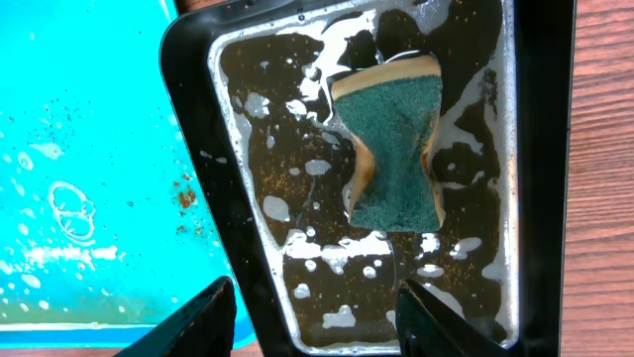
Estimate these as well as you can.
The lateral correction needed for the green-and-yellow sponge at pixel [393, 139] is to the right.
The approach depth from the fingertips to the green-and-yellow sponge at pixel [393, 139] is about ninety millimetres.
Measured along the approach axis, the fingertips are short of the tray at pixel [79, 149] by one hundred fifty-two millimetres.
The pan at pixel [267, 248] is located one hundred forty-seven millimetres from the end effector's fingertips.
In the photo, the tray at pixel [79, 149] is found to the left of the gripper.
